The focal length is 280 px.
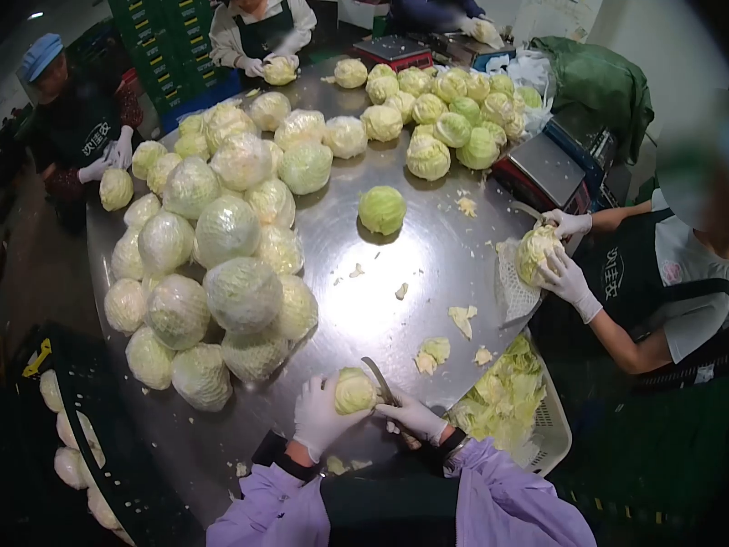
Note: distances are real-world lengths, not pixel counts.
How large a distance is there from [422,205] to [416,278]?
0.674 ft

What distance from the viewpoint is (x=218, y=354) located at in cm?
45.6

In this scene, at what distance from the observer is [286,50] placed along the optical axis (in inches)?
32.70

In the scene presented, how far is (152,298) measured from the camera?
0.380 meters

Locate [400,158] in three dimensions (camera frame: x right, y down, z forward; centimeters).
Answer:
(11.0, -34.4, 78.4)

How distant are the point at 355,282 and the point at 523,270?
15.65 inches

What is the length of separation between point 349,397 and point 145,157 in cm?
87.9

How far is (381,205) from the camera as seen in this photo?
59.1 cm

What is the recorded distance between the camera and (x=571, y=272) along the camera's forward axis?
0.510 meters

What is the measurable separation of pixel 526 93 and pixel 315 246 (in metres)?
1.114

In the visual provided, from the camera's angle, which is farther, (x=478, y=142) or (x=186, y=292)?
(x=478, y=142)

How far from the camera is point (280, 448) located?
374 mm

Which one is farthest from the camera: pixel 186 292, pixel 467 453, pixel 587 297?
pixel 587 297

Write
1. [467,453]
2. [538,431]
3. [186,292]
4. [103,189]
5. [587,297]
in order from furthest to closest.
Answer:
[538,431] > [103,189] > [587,297] > [186,292] > [467,453]

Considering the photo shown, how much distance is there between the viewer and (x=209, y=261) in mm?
450

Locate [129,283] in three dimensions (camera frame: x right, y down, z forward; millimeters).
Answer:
(-540, 25, 478)

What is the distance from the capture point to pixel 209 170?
19.09 inches

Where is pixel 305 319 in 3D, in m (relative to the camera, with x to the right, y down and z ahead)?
(-0.111, 0.087, 0.515)

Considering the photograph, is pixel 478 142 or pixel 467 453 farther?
pixel 478 142

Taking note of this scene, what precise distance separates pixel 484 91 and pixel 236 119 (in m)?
0.747

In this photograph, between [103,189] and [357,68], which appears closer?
[103,189]

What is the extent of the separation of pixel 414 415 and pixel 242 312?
33.1 centimetres

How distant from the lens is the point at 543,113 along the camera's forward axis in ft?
2.935
